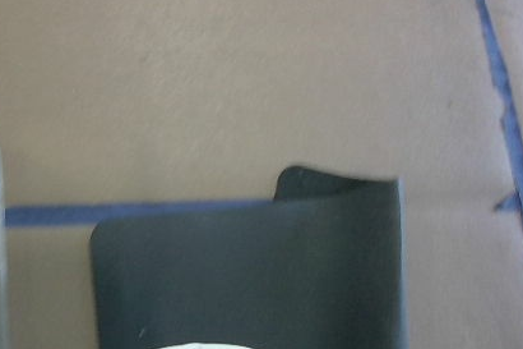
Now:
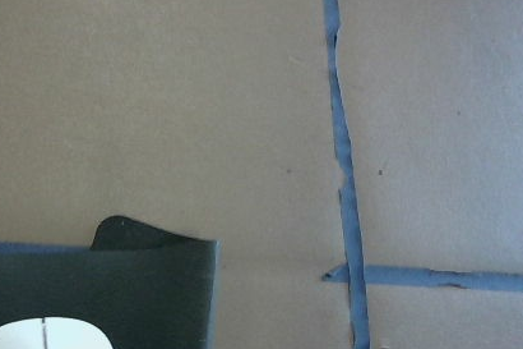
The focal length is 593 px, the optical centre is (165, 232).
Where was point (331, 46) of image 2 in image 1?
out of view
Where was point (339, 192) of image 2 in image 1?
[501, 120]
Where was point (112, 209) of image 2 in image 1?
[289, 159]
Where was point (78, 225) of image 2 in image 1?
[260, 178]
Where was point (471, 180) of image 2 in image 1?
out of view
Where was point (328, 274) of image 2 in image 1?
[499, 204]
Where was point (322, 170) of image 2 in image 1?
[482, 101]
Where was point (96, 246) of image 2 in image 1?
[279, 196]
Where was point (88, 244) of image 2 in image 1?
[271, 196]
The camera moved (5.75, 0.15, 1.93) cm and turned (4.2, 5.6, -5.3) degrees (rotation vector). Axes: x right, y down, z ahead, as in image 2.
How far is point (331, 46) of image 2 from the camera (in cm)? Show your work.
Same point in image 1: out of view, so can't triangulate
Estimated depth ≈ 33.5 cm
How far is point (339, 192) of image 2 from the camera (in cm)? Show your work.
Same point in image 1: (501, 120)
Lens distortion: small
Without the rotation = (501, 120) rotated by (-4.2, -5.6, 5.3) degrees = (432, 196)
Disparity in x = 432 − 339 = 93 px
Pixels from centre = 432 − 165 = 267 px
Depth = (focal length × move right − pixels from centre × move ahead) ÷ disparity = (593 × 5.75 − 267 × 1.93) ÷ 93 = (3409.75 − 515.31) ÷ 93 = 2894.44 ÷ 93 = 31.1 cm
